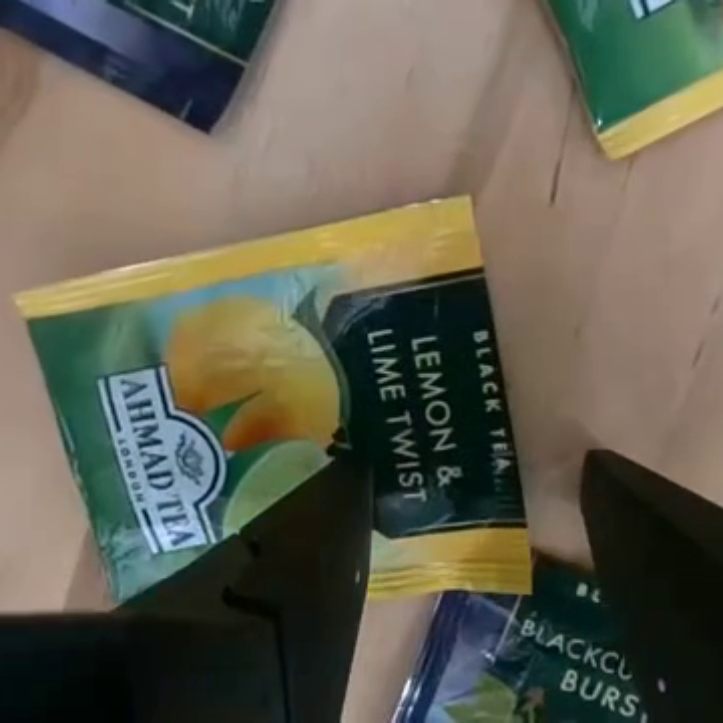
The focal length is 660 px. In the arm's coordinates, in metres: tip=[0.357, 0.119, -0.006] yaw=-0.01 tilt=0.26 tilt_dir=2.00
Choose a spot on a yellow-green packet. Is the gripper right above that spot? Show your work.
Yellow-green packet: at (286, 424)
Where the gripper would land: (488, 473)
Error right in the picture ≈ -0.034 m
Error up in the picture ≈ 0.008 m
Picture right, in the arm's axes = (cos(yaw), sin(yaw)) = (cos(-0.01), sin(-0.01)) = (1.000, -0.010)
Picture up, in the arm's axes = (-sin(yaw), cos(yaw)) = (0.010, 1.000)
Move = error right · picture right + error up · picture up = -0.034 · (1.000, -0.010) + 0.008 · (0.010, 1.000) = (-0.034, 0.008) m
Goal = tip + move = (0.357, 0.119) + (-0.034, 0.008) = (0.323, 0.127) m
Distance to move = √((-0.034)² + 0.008²) = 0.035 m
Lined up (within 0.02 m)? 0.035 ≥ 0.02, so no
